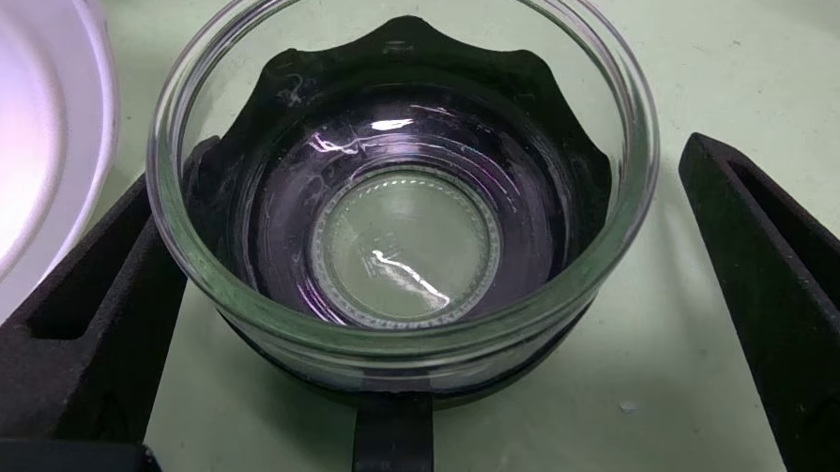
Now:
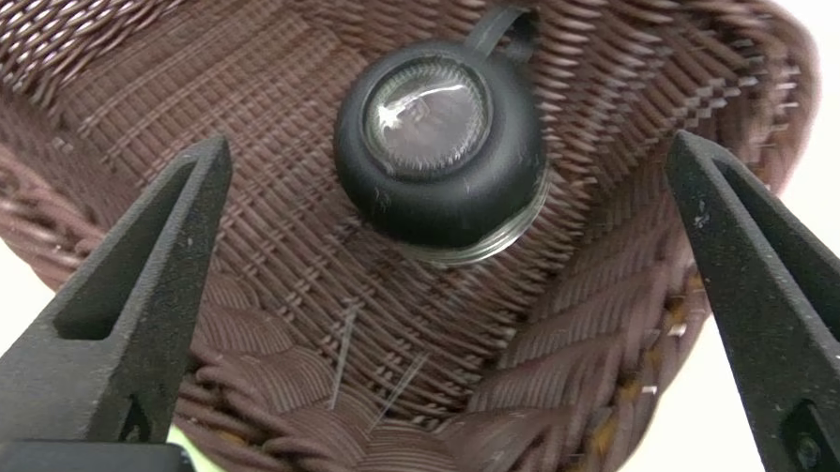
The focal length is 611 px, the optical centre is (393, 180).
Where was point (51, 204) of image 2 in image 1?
out of view
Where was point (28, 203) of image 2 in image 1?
out of view
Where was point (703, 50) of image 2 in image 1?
out of view
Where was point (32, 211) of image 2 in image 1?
out of view
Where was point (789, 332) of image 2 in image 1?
on the gripper
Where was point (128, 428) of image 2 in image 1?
on the gripper
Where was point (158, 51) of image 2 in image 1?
out of view
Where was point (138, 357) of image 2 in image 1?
on the gripper
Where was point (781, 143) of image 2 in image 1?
out of view
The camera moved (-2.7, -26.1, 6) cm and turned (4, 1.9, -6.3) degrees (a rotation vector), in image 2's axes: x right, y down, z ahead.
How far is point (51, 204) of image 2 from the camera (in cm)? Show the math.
Same point in image 1: out of view, so can't triangulate
Depth by eye ≈ 14.2 cm
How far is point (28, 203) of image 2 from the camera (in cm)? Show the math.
Same point in image 1: out of view, so can't triangulate
Depth by eye ≈ 14.3 cm
